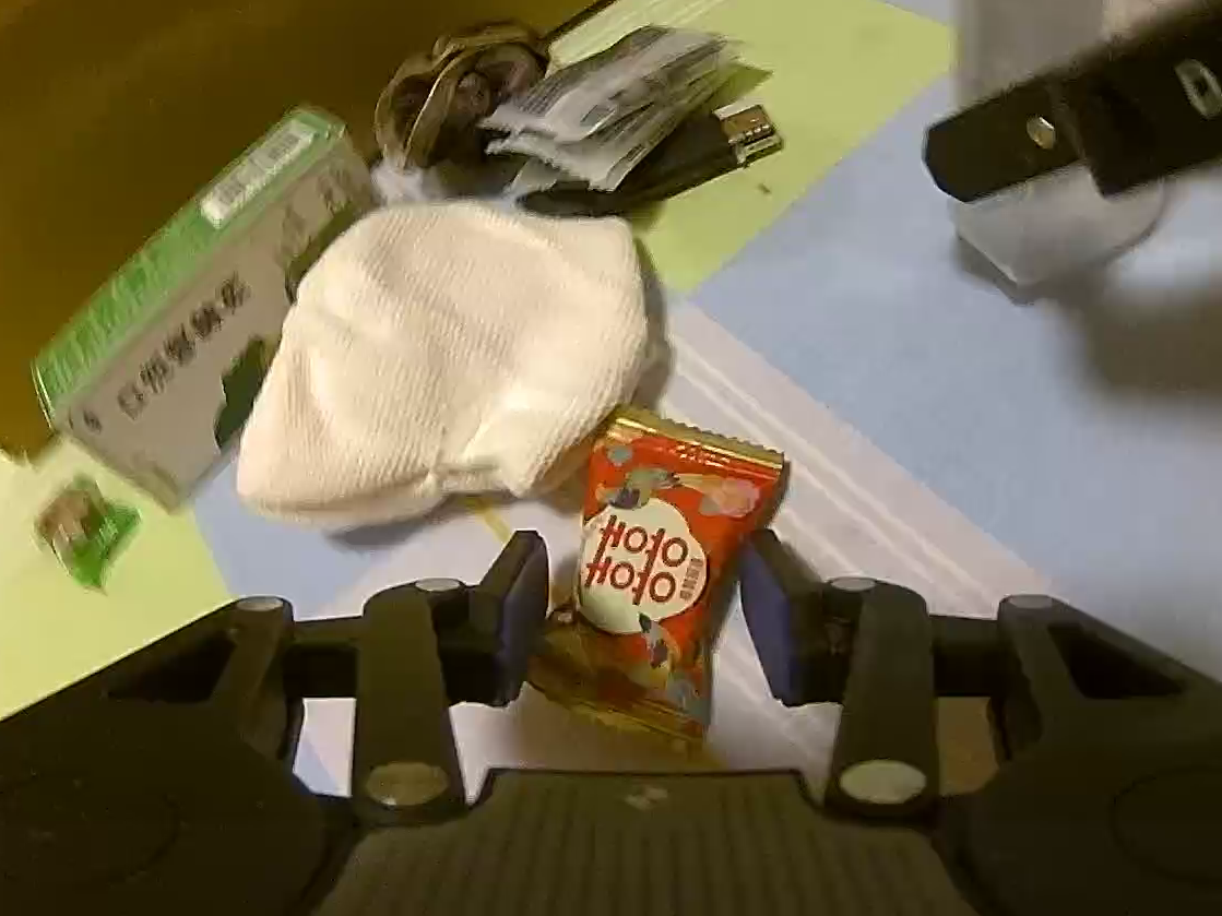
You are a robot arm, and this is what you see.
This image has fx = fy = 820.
Question: nearer the camera? the cardboard box near x=154, y=376 or the red candy packet
(a) the cardboard box
(b) the red candy packet
Answer: (b) the red candy packet

Question: I'm wondering whether the white cloth near x=458, y=342 is less wide than 9in.
(a) Yes
(b) No
Answer: (a) Yes

Question: Estimate how far from the lens the white cloth near x=458, y=342 is.
(a) 2.3in
(b) 4.1in
(c) 12.4in
(d) 7.1in
Answer: (d) 7.1in

